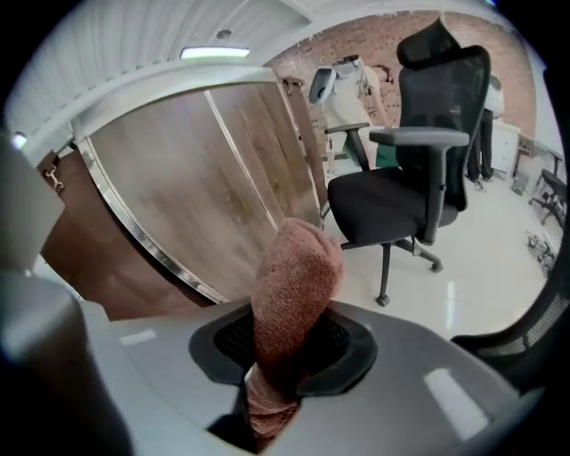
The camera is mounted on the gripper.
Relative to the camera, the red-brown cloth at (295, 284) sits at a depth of 0.067m.
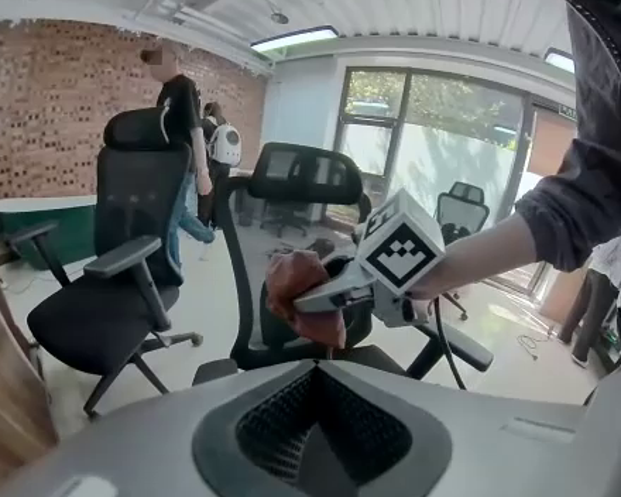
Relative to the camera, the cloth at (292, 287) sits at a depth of 0.271m.
